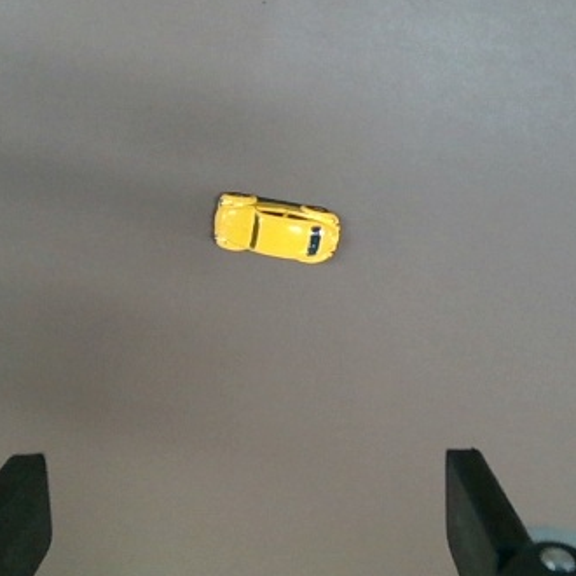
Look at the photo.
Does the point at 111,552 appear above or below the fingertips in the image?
Below
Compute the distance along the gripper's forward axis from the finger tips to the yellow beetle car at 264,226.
15.3 inches
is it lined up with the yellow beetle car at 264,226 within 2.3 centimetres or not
Yes
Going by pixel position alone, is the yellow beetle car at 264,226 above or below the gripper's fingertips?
Above
